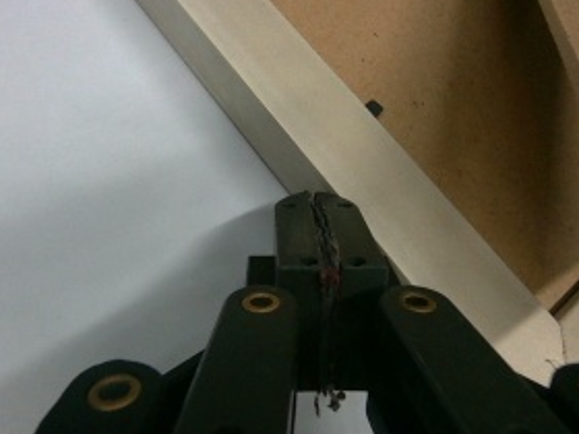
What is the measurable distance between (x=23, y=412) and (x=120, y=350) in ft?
0.076

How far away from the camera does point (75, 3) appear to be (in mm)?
140

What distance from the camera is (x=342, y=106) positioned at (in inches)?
5.05

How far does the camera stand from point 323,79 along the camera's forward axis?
0.430 feet

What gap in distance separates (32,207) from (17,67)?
46mm

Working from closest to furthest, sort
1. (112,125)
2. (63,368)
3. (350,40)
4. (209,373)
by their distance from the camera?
1. (209,373)
2. (63,368)
3. (112,125)
4. (350,40)

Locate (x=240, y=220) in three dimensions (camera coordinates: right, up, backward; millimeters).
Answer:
(-14, -1, -124)

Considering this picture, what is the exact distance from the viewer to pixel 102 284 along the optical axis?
0.108m

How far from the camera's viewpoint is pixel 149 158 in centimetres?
12.5

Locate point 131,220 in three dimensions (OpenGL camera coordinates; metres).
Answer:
(-0.042, -0.001, -0.117)

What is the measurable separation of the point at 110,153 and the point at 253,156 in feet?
0.133

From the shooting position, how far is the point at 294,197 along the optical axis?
0.351 feet

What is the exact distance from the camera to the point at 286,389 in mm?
55

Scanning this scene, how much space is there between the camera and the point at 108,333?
105 mm

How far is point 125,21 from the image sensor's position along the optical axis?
142 millimetres

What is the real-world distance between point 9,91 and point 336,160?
0.308ft

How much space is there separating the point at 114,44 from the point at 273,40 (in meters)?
0.051

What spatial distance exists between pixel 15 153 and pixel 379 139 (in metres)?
0.100

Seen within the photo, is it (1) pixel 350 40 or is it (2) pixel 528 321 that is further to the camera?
(1) pixel 350 40

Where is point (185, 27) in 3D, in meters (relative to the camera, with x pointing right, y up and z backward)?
(-0.032, 0.057, -0.134)

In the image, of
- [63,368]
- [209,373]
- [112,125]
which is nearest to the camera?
[209,373]

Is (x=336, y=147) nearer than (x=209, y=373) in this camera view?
No

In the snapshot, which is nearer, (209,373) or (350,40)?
(209,373)
